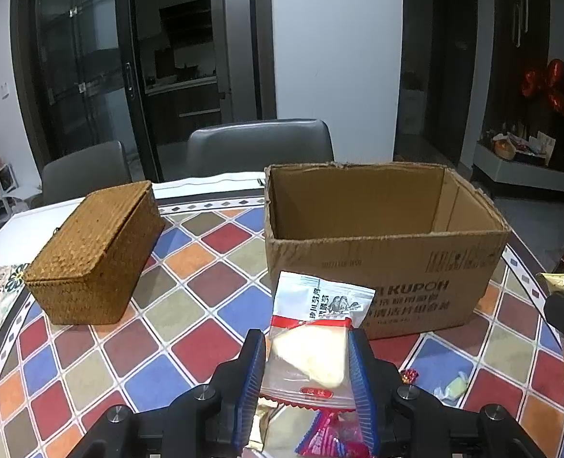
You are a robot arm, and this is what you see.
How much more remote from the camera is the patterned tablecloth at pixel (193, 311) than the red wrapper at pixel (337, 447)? ~17.4 cm
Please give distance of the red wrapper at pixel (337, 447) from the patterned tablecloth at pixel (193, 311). ~24.5 cm
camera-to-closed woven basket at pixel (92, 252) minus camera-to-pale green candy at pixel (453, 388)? ~10.3 cm
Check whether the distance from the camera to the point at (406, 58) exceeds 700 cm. nope
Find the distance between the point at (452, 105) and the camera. ~251.7 cm
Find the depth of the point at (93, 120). ~140.5 cm
